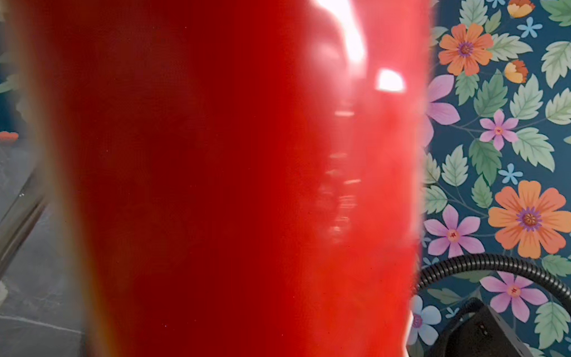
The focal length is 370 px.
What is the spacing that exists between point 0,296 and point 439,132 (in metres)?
0.652

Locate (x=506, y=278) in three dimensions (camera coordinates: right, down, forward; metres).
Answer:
(0.377, 0.158, 0.643)

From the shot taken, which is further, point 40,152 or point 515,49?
point 515,49

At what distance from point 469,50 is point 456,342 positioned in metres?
0.537

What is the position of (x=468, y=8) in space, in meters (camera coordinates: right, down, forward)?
(0.325, -0.284, 0.636)

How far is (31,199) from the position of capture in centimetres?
29.5

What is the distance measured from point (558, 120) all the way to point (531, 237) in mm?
185

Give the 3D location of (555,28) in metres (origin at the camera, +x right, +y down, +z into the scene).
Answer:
(0.440, -0.230, 0.585)

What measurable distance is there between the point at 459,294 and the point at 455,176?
198 mm

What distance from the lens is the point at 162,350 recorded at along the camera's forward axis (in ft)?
0.300

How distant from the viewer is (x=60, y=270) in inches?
19.14

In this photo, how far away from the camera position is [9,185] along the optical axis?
52.3cm

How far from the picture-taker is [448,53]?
2.149 ft

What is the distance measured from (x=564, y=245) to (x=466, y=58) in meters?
0.329

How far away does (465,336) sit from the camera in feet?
0.853

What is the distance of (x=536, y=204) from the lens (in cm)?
61.6

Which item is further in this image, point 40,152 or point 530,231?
point 530,231

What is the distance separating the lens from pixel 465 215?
2.175 feet

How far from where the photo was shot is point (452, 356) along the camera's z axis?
0.258 m

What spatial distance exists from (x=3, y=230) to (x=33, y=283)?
0.175 metres
